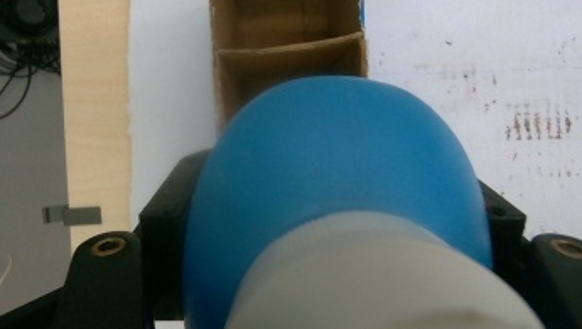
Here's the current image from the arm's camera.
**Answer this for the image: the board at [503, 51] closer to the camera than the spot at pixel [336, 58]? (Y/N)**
N

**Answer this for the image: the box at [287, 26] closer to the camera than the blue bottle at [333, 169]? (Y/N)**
N

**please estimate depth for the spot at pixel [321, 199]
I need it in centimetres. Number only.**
7.6

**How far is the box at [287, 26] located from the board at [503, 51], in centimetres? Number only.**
23.8

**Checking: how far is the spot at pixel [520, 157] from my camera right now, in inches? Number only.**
16.2

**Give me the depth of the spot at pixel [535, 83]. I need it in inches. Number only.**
16.0

